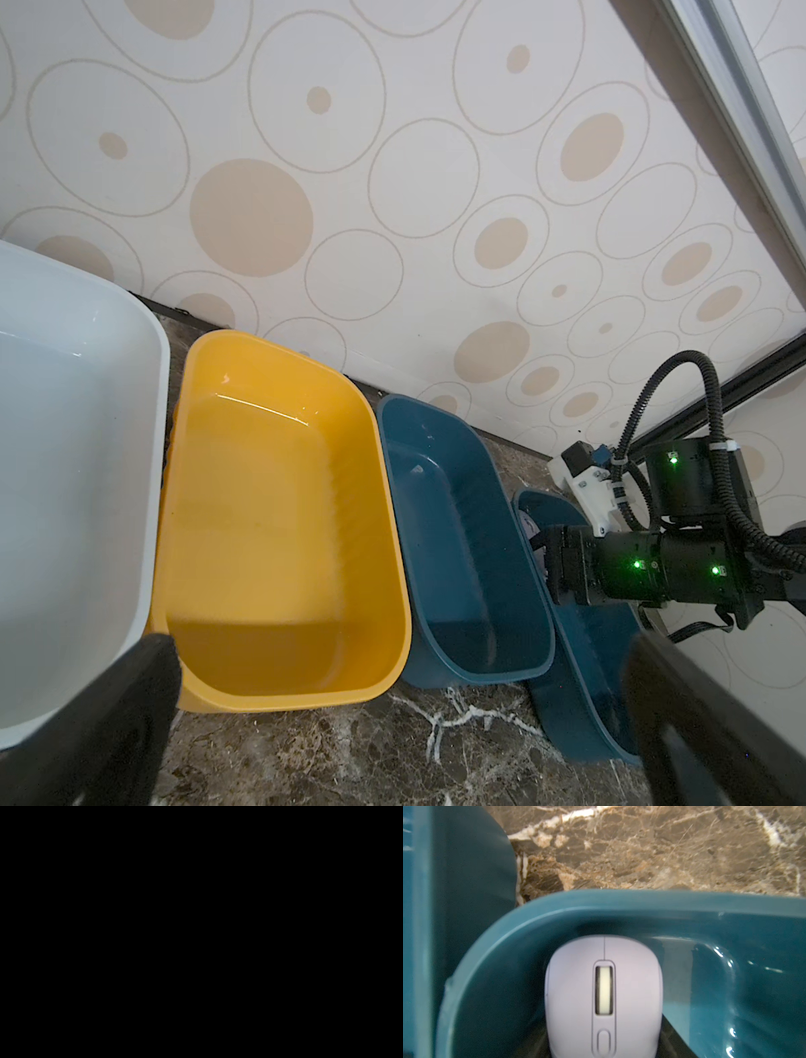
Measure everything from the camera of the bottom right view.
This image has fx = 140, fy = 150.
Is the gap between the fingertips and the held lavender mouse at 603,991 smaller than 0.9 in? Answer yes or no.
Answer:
no
